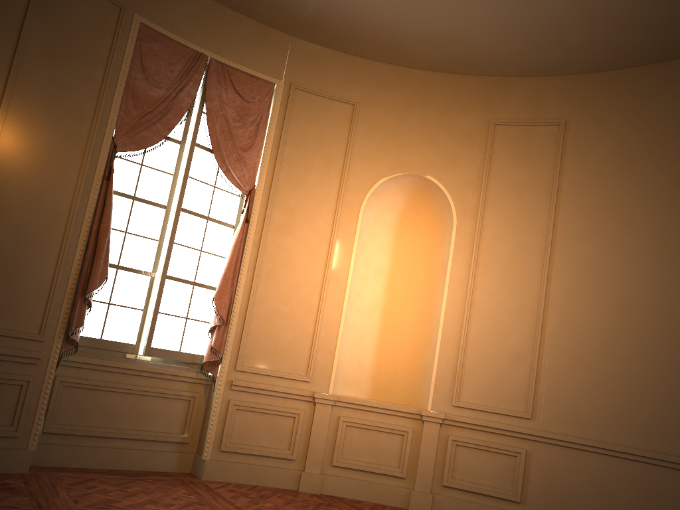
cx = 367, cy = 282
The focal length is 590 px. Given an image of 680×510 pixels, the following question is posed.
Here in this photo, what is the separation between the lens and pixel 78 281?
4657mm

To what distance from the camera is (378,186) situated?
586 centimetres

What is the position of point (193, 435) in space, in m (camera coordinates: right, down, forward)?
(-1.58, 1.40, 5.37)

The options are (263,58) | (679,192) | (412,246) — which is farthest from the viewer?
(412,246)

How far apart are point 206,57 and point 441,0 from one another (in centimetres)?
216

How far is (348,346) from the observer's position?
19.1ft

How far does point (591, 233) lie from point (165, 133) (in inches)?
152

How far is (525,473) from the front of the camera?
5.10 m

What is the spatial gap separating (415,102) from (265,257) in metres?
2.20

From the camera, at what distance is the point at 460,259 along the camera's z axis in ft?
18.6

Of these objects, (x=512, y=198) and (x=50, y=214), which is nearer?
(x=50, y=214)

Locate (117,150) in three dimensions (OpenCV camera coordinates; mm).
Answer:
(-2060, -1089, 4866)

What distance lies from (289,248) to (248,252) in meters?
0.40

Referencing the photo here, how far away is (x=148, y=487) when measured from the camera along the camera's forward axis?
178 inches

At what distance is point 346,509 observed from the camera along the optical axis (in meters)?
4.90

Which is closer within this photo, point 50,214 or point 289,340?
point 50,214

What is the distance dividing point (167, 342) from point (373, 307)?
203cm

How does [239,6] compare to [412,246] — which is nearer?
[239,6]

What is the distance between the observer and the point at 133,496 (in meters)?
4.21

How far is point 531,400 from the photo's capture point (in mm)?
5180

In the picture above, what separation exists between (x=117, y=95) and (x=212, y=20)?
4.00 ft

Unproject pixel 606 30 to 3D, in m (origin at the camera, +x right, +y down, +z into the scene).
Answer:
(2.02, -2.12, 4.96)

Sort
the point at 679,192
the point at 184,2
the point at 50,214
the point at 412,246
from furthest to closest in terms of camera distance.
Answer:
the point at 412,246 > the point at 184,2 > the point at 679,192 > the point at 50,214
